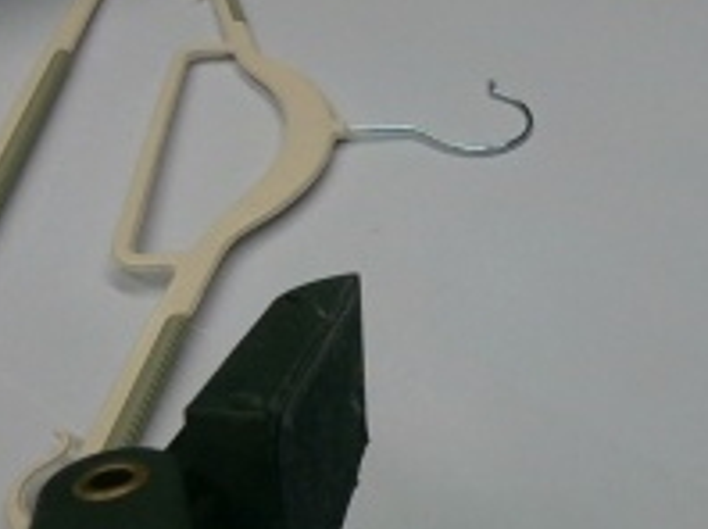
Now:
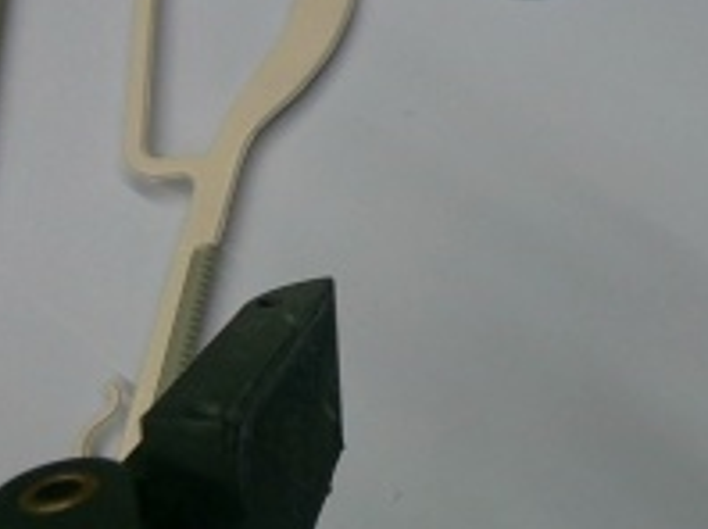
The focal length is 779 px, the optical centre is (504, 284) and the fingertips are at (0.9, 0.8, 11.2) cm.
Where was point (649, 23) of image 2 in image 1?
[577, 171]
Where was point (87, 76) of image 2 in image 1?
[87, 206]
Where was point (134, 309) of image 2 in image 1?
[96, 372]
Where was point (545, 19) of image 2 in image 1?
[490, 169]
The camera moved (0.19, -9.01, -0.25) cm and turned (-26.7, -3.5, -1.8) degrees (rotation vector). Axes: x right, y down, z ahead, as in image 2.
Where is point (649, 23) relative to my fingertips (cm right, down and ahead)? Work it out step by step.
Match in image 1: (577, 171)
Lens distortion: small
Without the rotation = (577, 171) rotated by (26.7, 3.5, 1.8) degrees = (658, -260)
Disparity in y = -260 - 23 = -283 px
Pixels from centre = -260 - 284 = -544 px
Depth = (focal length * move down - pixels from centre * move ahead) / disparity = (779 * (-9.01) - (-544) * (-0.25)) / (-283) = (-7018.79 - 136) / (-283) = -7154.79 / (-283) = 25.3 cm
Right of the camera = (x - centre x) * depth / focal length = (649 - 504) * 25.3 / 779 = 4.7 cm
Down from the camera = (y - centre y) * depth / focal length = (23 - 284) * 25.3 / 779 = -8.5 cm
Offset = (right, down, depth) - fingertips = (4.7, -8.5, 25.3) - (0.9, 0.8, 11.2) = (3.8, -9.3, 14.1) cm
Between the fingers? no
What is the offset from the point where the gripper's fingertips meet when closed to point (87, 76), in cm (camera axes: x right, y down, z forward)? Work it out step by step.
Match in image 1: (87, 206)
Lens distortion: small
Without the rotation = (87, 206) rotated by (26.7, 3.5, 1.8) degrees = (88, -216)
Disparity in y = -216 - 76 = -292 px
Pixels from centre = -216 - 284 = -500 px
Depth = (focal length * move down - pixels from centre * move ahead) / disparity = (779 * (-9.01) - (-500) * (-0.25)) / (-292) = (-7018.79 - 125) / (-292) = -7143.79 / (-292) = 24.5 cm
Right of the camera = (x - centre x) * depth / focal length = (87 - 504) * 24.5 / 779 = -13.1 cm
Down from the camera = (y - centre y) * depth / focal length = (76 - 284) * 24.5 / 779 = -6.5 cm
Offset = (right, down, depth) - fingertips = (-13.1, -6.5, 24.5) - (0.9, 0.8, 11.2) = (-14.0, -7.3, 13.3) cm
Between the fingers? no
